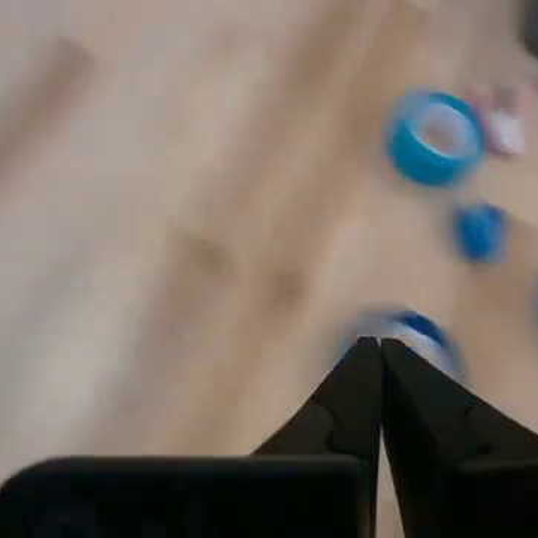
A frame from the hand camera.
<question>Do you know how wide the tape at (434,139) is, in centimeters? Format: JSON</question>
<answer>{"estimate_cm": 6.4}</answer>
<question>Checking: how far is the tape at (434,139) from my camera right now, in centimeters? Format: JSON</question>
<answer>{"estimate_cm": 32.7}</answer>
